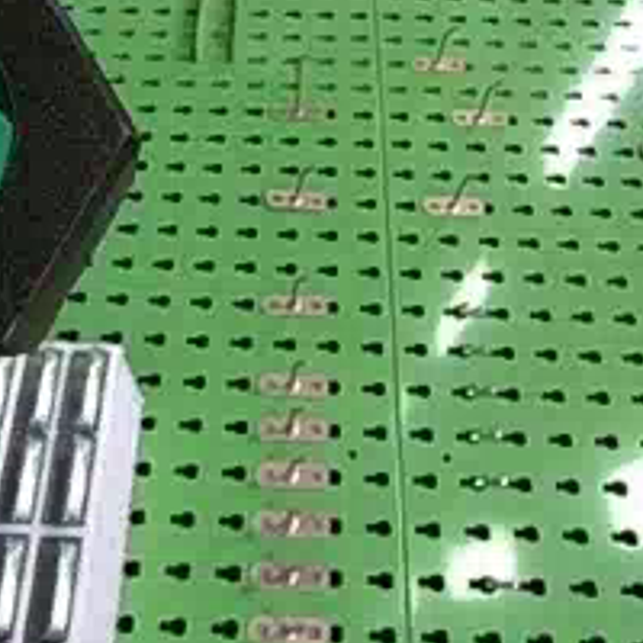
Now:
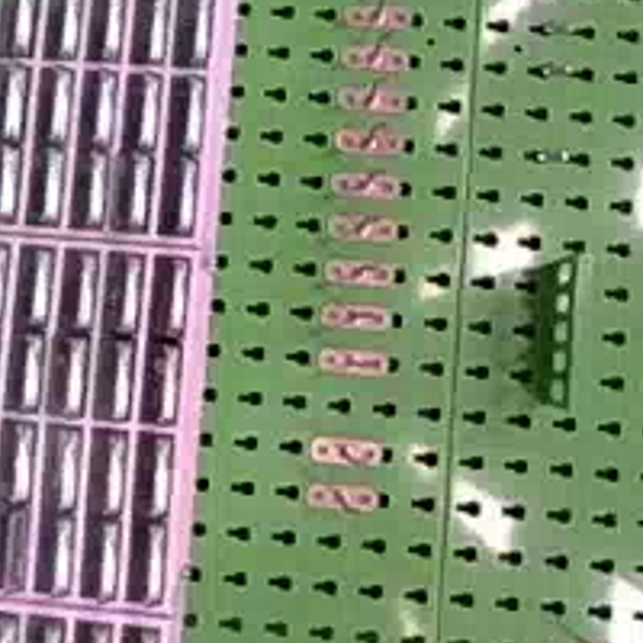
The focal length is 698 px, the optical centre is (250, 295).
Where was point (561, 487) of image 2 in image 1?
out of view
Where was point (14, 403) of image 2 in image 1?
out of view
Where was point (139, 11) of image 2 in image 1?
[11, 453]
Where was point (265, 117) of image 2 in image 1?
[169, 549]
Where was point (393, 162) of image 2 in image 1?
[319, 600]
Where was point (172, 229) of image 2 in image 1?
out of view
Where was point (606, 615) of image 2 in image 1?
out of view
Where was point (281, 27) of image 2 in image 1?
[187, 442]
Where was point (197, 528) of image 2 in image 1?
out of view
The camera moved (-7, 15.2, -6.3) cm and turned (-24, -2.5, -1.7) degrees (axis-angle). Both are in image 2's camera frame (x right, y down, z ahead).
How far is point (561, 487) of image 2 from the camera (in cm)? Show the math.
Match in image 1: out of view, so can't triangulate
Depth by eye ≈ 75.5 cm
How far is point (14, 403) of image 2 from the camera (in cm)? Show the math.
Match in image 1: out of view, so can't triangulate
Depth by eye ≈ 62.9 cm
